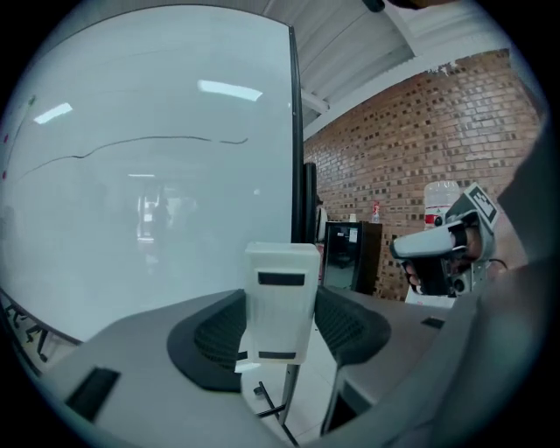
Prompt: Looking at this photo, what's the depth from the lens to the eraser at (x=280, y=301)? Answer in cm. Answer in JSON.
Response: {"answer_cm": 8.3}

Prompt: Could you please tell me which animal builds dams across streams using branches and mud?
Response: Beavers build dams across streams using branches and mud.

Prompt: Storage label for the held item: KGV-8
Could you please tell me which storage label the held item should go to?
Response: The held item should go to the storage label KGV-8.

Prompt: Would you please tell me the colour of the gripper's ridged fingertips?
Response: Black.

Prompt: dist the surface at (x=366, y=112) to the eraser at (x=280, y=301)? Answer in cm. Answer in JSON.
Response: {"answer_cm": 190.0}

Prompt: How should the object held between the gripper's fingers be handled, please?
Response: Keep a steady, gentle grip.

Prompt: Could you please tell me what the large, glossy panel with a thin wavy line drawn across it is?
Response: It is a whiteboard.

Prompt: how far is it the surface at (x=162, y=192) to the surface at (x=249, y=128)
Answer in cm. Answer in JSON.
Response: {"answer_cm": 13.9}

